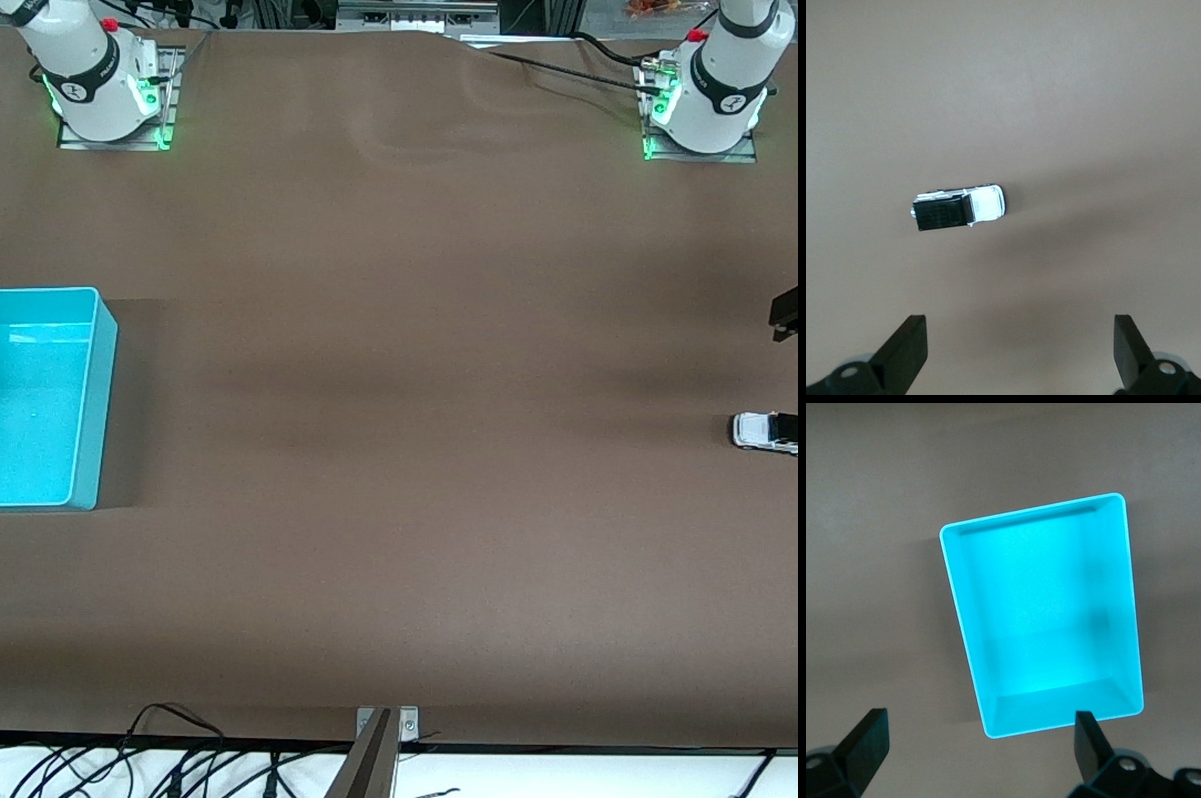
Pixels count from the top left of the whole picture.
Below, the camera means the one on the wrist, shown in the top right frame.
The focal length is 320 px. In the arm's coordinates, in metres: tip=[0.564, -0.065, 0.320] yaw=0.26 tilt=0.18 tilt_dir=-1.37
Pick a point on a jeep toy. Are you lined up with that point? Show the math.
Jeep toy: at (958, 208)
Spot straight below the gripper: (1036, 183)
Error right in the image ≈ -0.109 m
Error up in the image ≈ -0.023 m
Image right, in the arm's axes = (cos(yaw), sin(yaw)) = (cos(0.26), sin(0.26)) = (0.966, 0.257)
Image up, in the arm's axes = (-sin(yaw), cos(yaw)) = (-0.257, 0.966)
Move = error right × image right + error up × image up = -0.109 × (0.966, 0.257) + (-0.023) × (-0.257, 0.966) = (-0.099, -0.050) m
Target = tip + move = (0.564, -0.065) + (-0.099, -0.050) = (0.465, -0.115) m
Distance to move = √((-0.099)² + (-0.050)²) = 0.111 m
Lined up (within 0.02 m)? 0.111 ≥ 0.02, so no
